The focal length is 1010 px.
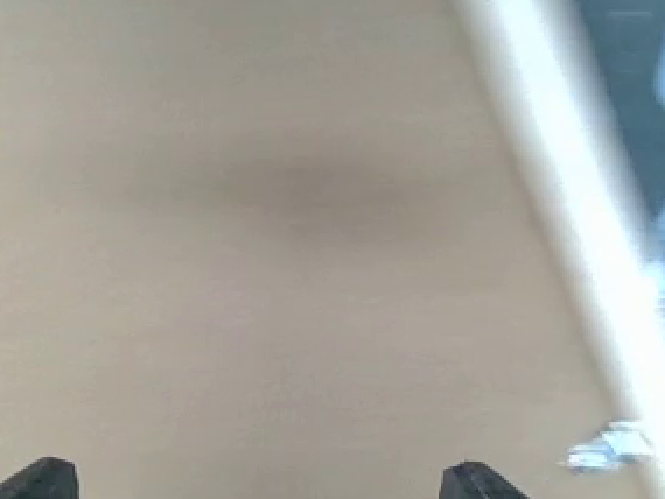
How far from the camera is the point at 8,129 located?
0.787ft

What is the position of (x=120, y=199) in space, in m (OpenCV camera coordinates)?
(-0.050, -0.012, 0.241)

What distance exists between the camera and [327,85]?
0.750 ft

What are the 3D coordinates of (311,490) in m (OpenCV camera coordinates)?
(-0.005, 0.062, 0.256)

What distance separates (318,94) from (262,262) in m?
0.041

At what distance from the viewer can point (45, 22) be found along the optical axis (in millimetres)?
232

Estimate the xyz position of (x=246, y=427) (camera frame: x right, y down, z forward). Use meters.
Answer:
(-0.022, 0.045, 0.253)

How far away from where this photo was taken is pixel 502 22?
22.2cm

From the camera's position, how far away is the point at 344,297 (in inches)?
9.48

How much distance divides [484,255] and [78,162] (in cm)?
9.7

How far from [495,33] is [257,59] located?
0.170 ft

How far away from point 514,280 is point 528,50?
51mm

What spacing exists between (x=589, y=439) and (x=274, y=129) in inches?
4.14

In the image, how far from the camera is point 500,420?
0.244 meters

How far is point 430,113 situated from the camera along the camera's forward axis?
22.8 centimetres

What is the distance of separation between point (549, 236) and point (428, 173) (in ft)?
0.101

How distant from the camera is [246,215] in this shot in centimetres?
23.8

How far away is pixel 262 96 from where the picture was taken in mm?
231
